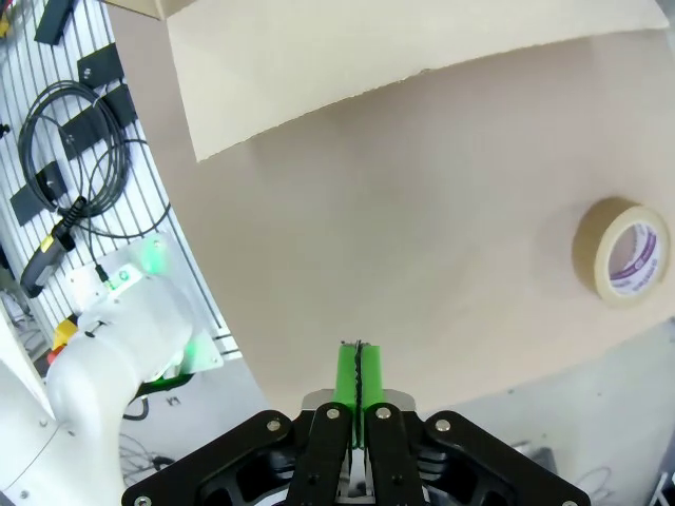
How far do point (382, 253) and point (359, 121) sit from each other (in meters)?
0.129

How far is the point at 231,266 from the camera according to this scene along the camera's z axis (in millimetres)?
388

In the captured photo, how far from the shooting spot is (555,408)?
1537 millimetres

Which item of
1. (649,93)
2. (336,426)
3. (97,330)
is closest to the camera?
(336,426)

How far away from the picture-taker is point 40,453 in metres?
0.241

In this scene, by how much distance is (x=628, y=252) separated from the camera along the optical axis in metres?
0.353

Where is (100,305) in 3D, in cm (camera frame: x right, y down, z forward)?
(-33.4, 5.9, 46.2)

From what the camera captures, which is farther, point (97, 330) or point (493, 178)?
point (97, 330)

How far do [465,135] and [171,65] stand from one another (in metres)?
0.294

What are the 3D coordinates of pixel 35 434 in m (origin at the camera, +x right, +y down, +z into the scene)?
(-0.282, 0.159, 0.246)

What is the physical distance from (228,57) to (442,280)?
28.7 cm

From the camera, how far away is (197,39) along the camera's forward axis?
20.8cm

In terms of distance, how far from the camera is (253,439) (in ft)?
0.307

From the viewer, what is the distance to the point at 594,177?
33.0 centimetres

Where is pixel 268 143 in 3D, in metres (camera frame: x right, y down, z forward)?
(-0.066, -0.112, 0.343)

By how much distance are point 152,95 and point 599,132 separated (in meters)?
0.459

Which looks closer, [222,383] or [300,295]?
[300,295]

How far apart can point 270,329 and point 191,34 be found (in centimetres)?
30.4

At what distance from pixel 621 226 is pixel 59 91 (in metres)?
0.755

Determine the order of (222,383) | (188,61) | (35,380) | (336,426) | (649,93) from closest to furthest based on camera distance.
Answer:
(336,426), (188,61), (649,93), (35,380), (222,383)

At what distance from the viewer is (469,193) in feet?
1.141

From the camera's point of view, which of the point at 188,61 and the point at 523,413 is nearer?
the point at 188,61

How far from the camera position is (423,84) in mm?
315
